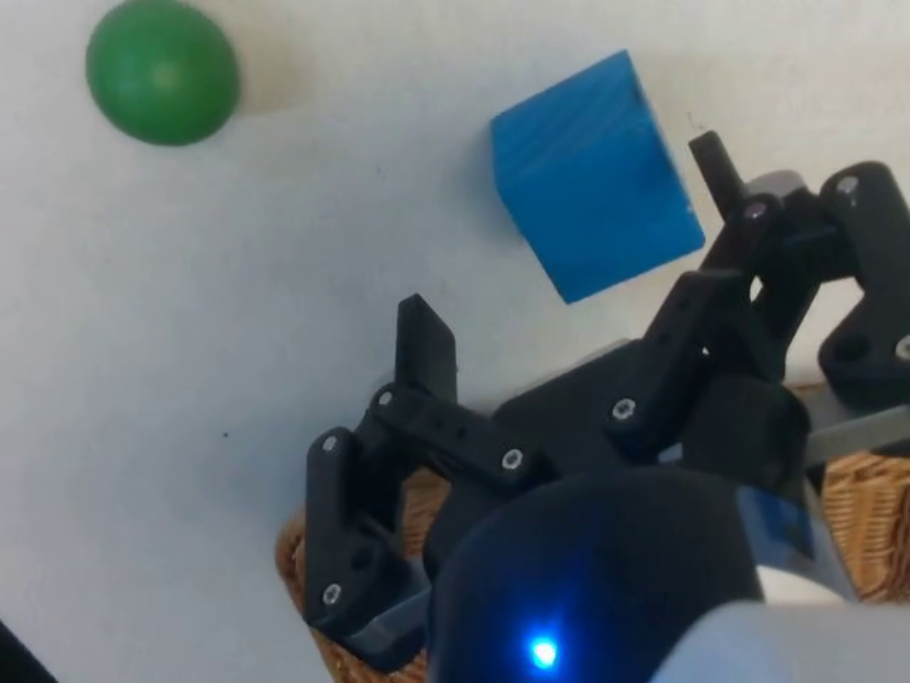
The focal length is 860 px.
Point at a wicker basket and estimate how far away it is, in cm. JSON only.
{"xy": [868, 501], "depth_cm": 39.8}
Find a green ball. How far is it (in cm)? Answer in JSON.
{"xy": [162, 71], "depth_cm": 24.6}
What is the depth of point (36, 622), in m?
0.496
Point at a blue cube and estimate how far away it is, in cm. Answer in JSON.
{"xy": [589, 184], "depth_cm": 25.2}
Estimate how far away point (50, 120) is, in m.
0.299
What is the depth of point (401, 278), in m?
0.337
